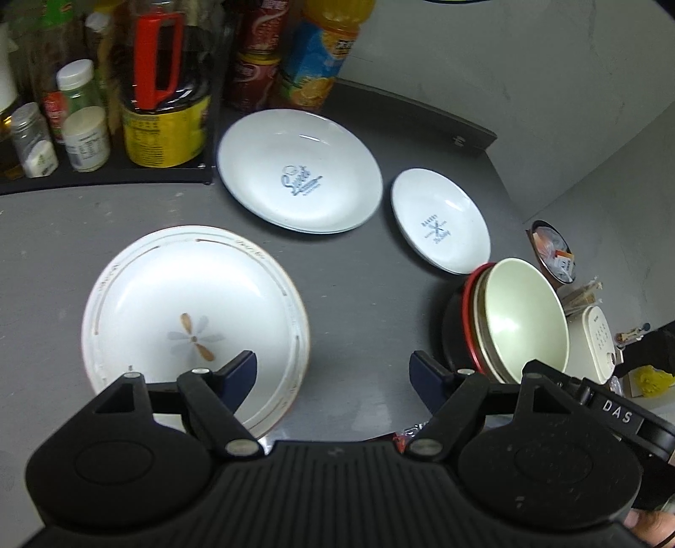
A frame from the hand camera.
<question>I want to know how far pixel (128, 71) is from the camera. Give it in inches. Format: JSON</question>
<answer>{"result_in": 8}</answer>
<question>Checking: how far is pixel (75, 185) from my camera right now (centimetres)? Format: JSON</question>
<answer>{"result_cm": 25}</answer>
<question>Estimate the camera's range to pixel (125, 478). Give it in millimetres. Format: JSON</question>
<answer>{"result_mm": 42}</answer>
